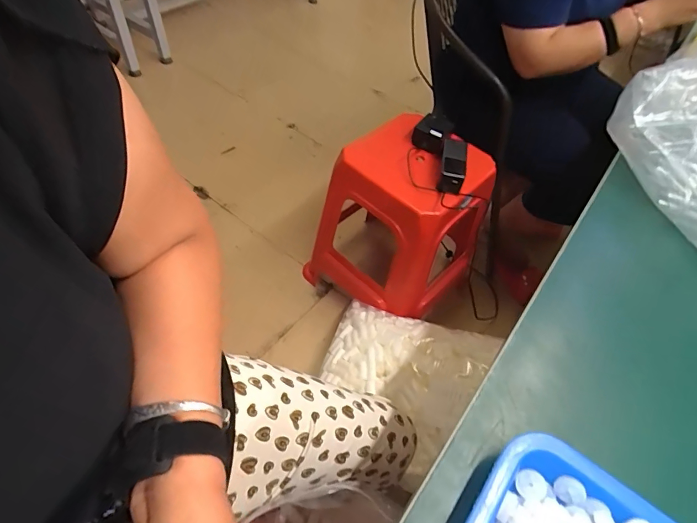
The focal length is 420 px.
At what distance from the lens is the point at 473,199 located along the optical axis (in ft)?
3.031

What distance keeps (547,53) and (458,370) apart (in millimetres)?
723

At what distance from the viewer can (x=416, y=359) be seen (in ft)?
3.071

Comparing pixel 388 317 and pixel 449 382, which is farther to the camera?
pixel 388 317

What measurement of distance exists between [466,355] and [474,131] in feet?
2.458

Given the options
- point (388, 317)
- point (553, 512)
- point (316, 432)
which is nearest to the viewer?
point (553, 512)

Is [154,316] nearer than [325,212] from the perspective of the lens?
Yes

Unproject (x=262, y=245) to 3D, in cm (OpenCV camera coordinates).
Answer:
(-29.6, -5.4, 143.2)

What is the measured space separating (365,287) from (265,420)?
2.198 feet

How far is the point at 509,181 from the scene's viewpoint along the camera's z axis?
4.502ft

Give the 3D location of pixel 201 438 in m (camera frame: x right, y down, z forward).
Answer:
(-0.089, 0.107, 0.254)

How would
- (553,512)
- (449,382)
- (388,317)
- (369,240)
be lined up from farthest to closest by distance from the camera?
(369,240) > (388,317) > (449,382) > (553,512)

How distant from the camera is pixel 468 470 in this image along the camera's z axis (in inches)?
12.98

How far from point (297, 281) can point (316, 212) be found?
84.8 centimetres

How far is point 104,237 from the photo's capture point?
26.7 cm

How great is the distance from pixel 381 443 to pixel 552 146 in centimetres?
95.4

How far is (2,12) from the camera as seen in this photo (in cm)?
16.1

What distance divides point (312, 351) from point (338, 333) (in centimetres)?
14.8

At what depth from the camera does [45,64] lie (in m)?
0.188

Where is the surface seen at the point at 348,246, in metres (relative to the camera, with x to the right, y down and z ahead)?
(-0.001, -0.053, 1.518)

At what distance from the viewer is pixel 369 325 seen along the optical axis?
3.404 ft

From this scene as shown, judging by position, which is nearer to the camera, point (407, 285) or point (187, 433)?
point (187, 433)

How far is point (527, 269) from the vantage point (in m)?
1.322
